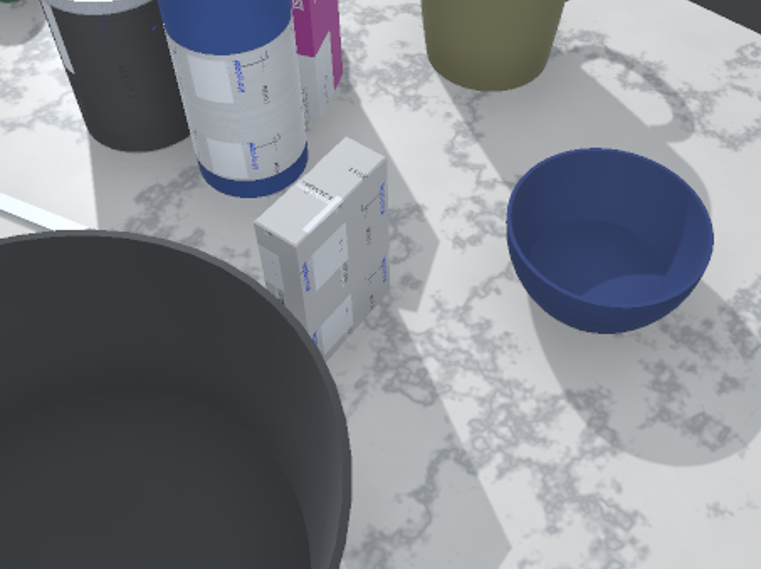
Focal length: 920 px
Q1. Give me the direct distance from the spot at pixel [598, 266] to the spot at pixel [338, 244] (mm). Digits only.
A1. 162

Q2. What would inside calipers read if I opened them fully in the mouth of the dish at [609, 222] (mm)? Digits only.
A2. 101

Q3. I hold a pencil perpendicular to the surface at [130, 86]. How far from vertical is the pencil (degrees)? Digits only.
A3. 90

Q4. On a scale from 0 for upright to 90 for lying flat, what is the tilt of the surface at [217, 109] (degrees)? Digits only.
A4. 0

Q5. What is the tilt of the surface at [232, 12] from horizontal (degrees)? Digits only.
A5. 61

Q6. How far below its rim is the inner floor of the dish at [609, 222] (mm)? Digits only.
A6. 43

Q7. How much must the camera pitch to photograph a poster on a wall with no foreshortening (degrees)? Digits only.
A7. 54

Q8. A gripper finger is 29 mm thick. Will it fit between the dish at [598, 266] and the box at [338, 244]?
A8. yes

